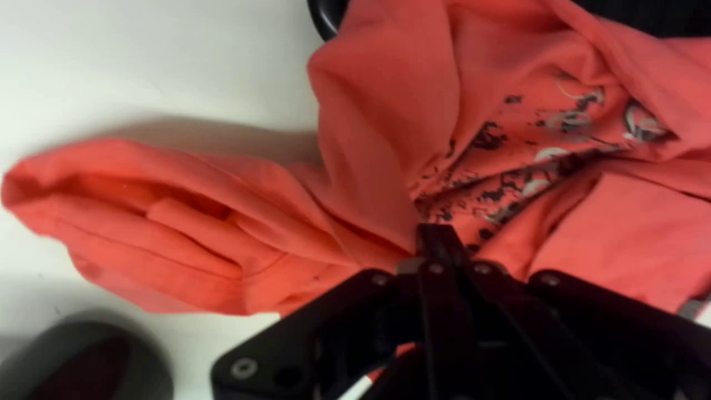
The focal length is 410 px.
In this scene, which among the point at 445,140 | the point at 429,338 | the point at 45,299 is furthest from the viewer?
the point at 45,299

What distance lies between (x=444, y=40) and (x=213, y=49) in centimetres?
12.9

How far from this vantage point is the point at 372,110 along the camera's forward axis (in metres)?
0.19

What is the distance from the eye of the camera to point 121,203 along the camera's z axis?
23.4 centimetres

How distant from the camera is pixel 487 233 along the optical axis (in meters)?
0.26

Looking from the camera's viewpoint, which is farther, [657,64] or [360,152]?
[657,64]

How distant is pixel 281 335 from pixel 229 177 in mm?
140

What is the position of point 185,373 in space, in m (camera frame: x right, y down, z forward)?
(-0.127, 0.127, 0.302)

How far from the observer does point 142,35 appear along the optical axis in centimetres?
22.9

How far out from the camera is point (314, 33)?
8.94 inches

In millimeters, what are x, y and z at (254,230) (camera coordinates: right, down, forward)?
(-56, 16, 220)

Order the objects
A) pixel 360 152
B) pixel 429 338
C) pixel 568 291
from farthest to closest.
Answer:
pixel 360 152 > pixel 568 291 > pixel 429 338

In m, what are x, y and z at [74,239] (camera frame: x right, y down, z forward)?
(-0.162, 0.022, 0.234)

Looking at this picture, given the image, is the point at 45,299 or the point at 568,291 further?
the point at 45,299

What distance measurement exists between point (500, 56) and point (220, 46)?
15.2cm

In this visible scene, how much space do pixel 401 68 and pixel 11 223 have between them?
0.26 meters

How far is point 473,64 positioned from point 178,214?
0.582ft

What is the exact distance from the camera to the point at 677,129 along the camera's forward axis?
0.675ft

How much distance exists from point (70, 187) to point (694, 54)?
0.35m

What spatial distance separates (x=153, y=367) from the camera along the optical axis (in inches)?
11.10

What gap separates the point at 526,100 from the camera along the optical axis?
22.1cm

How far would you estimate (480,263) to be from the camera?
130mm

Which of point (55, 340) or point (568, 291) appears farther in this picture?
point (55, 340)
